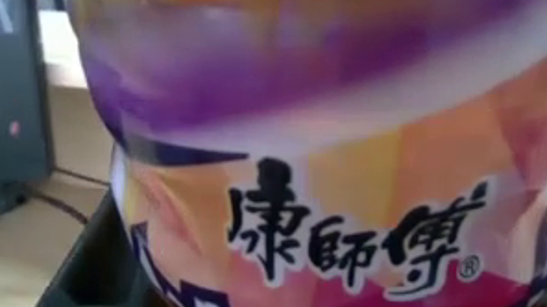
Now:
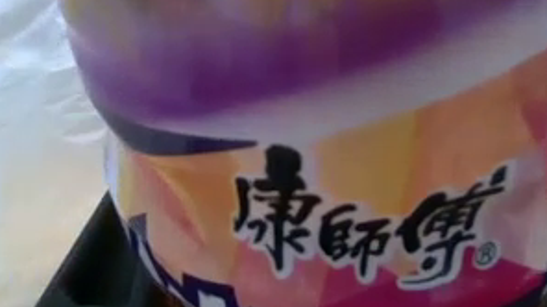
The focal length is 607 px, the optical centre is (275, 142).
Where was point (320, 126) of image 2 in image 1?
moved
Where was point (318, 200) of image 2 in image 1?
moved
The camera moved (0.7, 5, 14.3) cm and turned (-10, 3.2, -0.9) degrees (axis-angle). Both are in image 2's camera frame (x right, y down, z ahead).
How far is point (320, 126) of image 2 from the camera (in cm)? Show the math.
Match in image 1: it moved, so can't triangulate
Depth by eye ≈ 5.5 cm
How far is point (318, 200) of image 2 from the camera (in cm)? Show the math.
Match in image 1: it moved, so can't triangulate
Depth by eye ≈ 6.0 cm
